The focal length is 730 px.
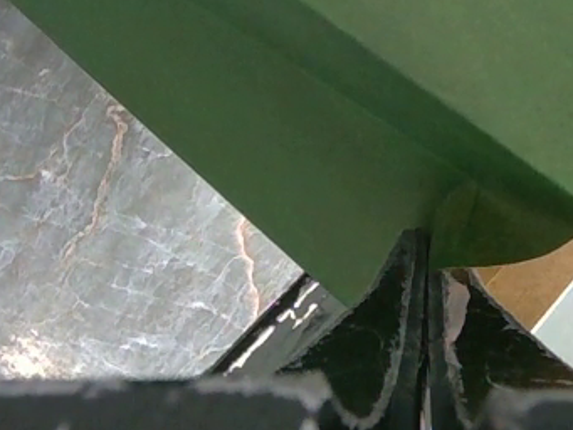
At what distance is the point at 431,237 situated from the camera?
12.9 centimetres

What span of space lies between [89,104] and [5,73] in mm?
31

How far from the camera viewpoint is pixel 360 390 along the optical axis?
0.07m

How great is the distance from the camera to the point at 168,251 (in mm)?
326

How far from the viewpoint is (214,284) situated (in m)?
0.34

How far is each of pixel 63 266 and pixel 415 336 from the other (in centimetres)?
24.1

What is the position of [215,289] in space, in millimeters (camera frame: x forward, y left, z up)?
(338, 29, -32)

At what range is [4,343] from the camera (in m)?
0.31

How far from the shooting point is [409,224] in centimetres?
13.7

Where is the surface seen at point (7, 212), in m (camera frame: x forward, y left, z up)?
(0.301, 0.102, 0.002)

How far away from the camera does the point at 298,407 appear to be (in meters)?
0.04

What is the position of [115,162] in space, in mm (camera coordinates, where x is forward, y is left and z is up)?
(312, 67, 22)

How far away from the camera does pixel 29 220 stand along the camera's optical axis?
0.30 metres

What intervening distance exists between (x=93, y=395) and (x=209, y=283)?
301 mm

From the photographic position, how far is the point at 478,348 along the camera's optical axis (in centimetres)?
8.3
